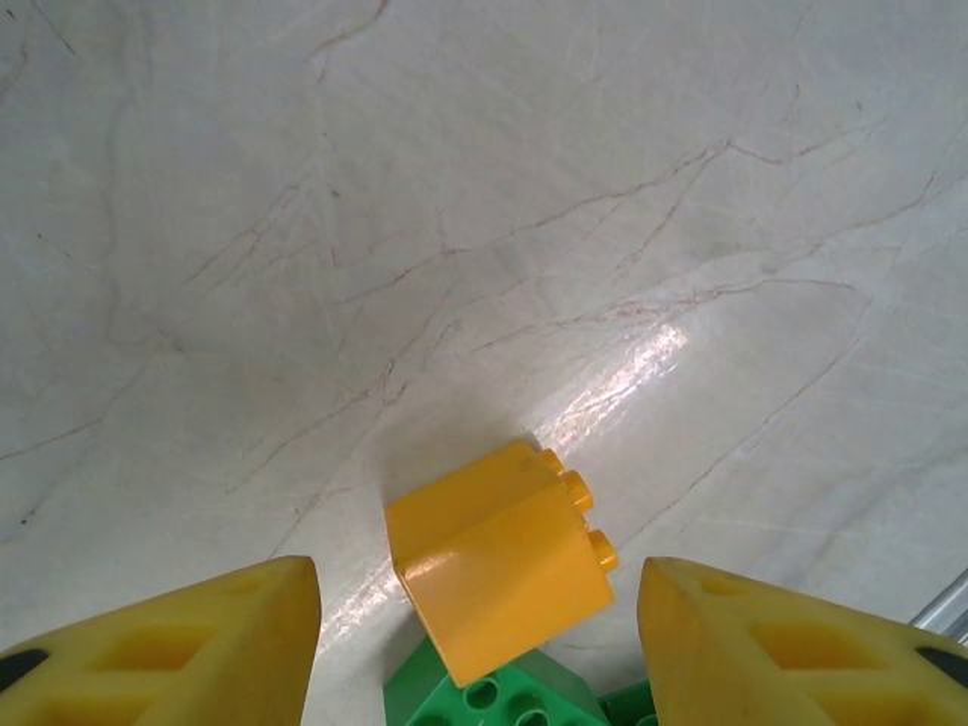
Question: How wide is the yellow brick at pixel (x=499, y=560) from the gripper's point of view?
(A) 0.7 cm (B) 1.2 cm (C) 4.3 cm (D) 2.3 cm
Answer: (C) 4.3 cm

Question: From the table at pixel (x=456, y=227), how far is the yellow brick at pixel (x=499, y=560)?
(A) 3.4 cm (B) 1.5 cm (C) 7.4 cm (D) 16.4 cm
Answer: (C) 7.4 cm

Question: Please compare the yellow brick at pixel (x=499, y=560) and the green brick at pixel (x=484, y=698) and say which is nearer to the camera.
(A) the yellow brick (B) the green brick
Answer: (A) the yellow brick

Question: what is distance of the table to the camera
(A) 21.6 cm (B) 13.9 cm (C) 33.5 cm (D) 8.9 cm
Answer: (B) 13.9 cm

